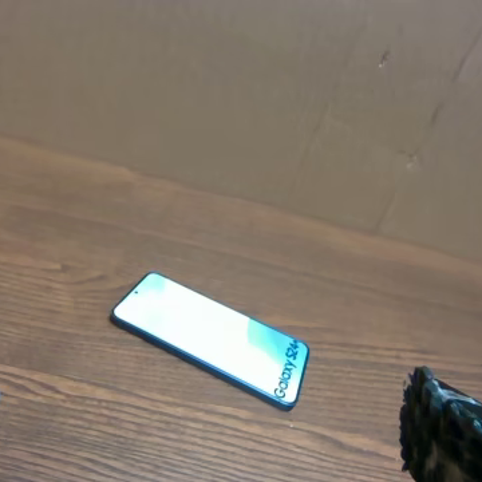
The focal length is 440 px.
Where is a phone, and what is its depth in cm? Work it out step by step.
Location: (257, 356)
Opposite edges: (128, 293), (302, 380)
Span in pixels = √((302 - 128)² + (380 - 293)²) = 195 px
Physical span ≈ 15.7 cm
Depth = focal length · physical span / span in pixels = 440 · 15.7 / 195 = 35.4 cm
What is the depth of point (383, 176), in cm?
61.7
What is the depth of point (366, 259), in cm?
57.0
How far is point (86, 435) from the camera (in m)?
0.261
